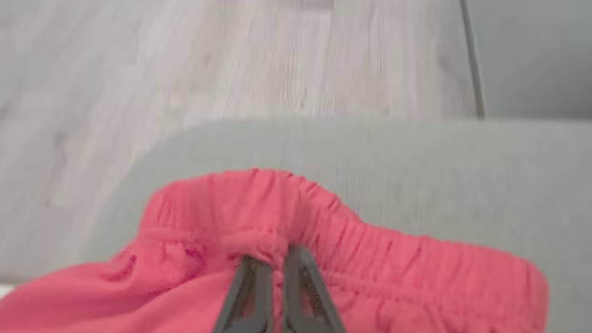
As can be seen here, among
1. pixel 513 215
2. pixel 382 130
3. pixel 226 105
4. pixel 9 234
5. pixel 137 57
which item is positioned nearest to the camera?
pixel 513 215

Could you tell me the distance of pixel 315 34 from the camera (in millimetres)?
1065

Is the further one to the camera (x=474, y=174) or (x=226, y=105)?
(x=226, y=105)

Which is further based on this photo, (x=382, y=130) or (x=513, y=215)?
(x=382, y=130)

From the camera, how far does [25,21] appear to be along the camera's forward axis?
46.65 inches

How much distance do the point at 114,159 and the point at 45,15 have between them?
0.615 m

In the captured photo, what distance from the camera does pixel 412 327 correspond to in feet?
0.411

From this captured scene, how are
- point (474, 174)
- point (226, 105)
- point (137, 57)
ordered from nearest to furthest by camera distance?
point (474, 174), point (226, 105), point (137, 57)

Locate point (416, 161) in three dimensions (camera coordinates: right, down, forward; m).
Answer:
(0.077, -0.003, 0.295)

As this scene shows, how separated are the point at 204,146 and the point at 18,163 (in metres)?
0.687

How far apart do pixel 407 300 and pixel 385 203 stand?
0.138 metres

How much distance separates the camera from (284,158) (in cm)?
30.7

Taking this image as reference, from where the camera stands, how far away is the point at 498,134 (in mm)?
312

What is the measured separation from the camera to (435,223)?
255 mm

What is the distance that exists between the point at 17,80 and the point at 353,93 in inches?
29.71

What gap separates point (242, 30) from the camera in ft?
3.577

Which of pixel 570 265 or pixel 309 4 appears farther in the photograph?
pixel 309 4

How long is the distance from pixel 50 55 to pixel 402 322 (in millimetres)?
1169

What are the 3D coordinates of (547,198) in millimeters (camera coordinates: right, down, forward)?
(145, 19, 264)

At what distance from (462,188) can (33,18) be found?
127.2 centimetres

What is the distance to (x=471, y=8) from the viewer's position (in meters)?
0.856

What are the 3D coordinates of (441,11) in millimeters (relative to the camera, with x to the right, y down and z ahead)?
(337, -357, 1105)

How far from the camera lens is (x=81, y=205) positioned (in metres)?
0.770
